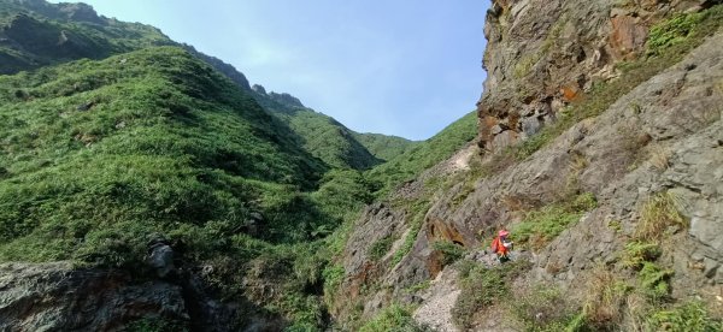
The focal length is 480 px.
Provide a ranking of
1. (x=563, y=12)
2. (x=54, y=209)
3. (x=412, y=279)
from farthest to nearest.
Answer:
(x=54, y=209)
(x=563, y=12)
(x=412, y=279)

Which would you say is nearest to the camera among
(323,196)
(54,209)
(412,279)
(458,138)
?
(412,279)

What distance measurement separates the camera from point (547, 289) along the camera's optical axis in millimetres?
9578

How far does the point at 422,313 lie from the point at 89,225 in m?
17.1

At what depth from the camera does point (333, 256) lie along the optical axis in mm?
22641

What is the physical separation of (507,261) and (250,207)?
19.4 meters

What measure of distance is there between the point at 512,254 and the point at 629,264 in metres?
3.89

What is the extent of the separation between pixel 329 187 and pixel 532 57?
1994cm

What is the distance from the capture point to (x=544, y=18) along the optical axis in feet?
66.2

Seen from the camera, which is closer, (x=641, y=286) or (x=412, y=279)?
(x=641, y=286)

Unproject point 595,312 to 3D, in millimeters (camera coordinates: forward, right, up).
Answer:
(7934, 3896, -2434)

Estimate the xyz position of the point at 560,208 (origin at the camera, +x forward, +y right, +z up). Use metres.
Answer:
(11.66, 4.87, -1.04)

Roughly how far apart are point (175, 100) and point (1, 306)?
99.6 feet

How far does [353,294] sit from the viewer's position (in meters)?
18.4

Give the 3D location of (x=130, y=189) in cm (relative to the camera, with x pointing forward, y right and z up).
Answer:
(2542, -1229, -125)

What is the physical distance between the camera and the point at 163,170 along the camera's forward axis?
93.7ft

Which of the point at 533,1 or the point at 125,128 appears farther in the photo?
the point at 125,128

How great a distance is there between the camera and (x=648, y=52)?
1402 centimetres

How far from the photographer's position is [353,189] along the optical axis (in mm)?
36469

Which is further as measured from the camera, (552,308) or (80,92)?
(80,92)

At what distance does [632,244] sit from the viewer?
8195 mm

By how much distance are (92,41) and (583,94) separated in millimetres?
80538

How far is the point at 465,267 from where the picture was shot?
1270cm
